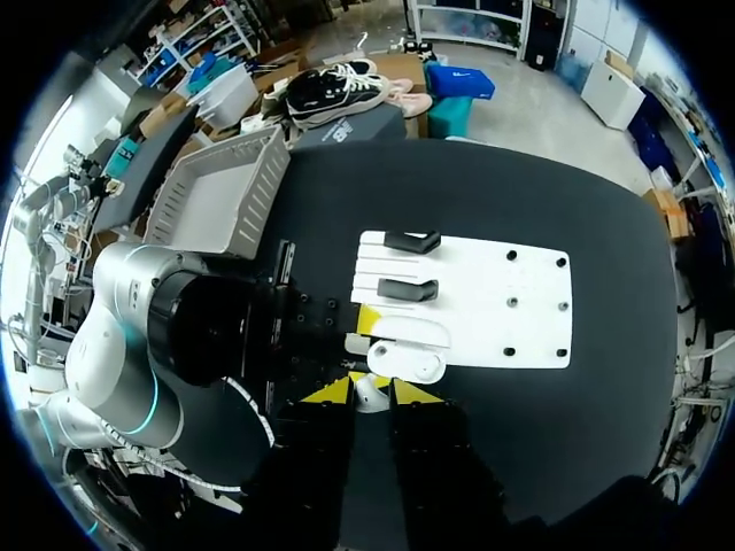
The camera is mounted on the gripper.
**Question:** Next: the open case near (412, 365) or pixel (443, 156), which is closer to the camera?
**Answer:** open case near (412, 365)

**Question:** Distance of the small white earbud near (368, 396) from the lens (inches)? Just the number.
**Answer:** 4.4

**Question:** How far does pixel (443, 156) sit from the small white earbud near (368, 396) (inches)? Just the number.
**Answer:** 14.4

**Question:** Quick one: depth of pixel (461, 445) (inches)? Just the number.
**Answer:** 2.5

